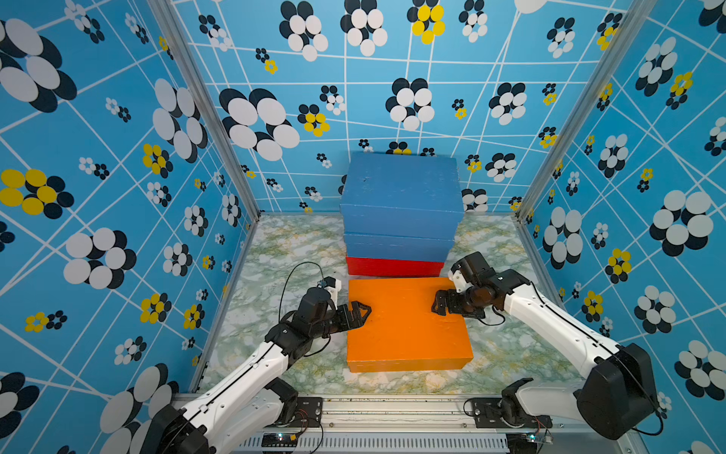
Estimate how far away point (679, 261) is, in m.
0.628
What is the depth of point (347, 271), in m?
1.017
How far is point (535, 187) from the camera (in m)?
1.122
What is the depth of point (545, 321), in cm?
49.6
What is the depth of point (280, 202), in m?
1.234
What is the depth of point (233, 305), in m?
0.961
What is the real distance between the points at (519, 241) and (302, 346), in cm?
95.5
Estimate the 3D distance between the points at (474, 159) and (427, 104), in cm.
29.9
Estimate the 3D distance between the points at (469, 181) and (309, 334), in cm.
87.3
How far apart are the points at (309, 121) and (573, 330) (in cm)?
91.8
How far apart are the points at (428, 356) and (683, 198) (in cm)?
68.3
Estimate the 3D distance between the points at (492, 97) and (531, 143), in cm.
24.5
